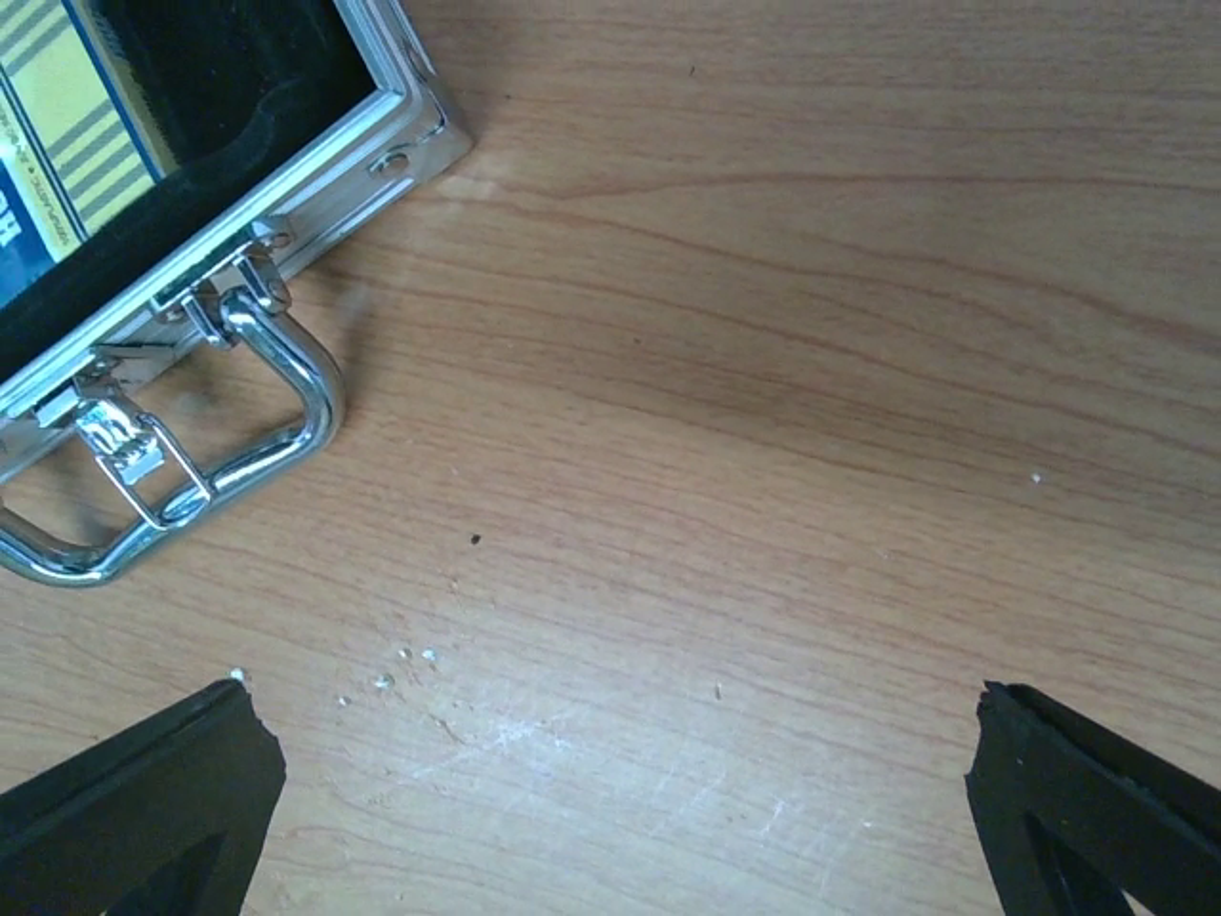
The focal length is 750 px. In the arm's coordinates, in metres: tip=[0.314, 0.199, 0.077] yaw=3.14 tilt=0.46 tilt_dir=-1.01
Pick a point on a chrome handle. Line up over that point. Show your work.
Chrome handle: at (35, 554)
Going straight down, the gripper lands at: (703, 593)
Offset right in the image ≈ -0.163 m
Offset up in the image ≈ 0.004 m
Image right, in the arm's axes = (cos(yaw), sin(yaw)) = (cos(3.14), sin(3.14)) = (-1.000, 0.002)
Image up, in the arm's axes = (-sin(yaw), cos(yaw)) = (-0.002, -1.000)
Move = offset right * image right + offset up * image up = -0.163 * (-1.000, 0.002) + 0.004 * (-0.002, -1.000) = (0.163, -0.004) m
Target = tip + move = (0.314, 0.199) + (0.163, -0.004) = (0.477, 0.195) m
Length of the move = sqrt(0.163^2 + (-0.004)^2) = 0.163 m
Already lined up (within 0.02 m)? 0.163 >= 0.02, so no
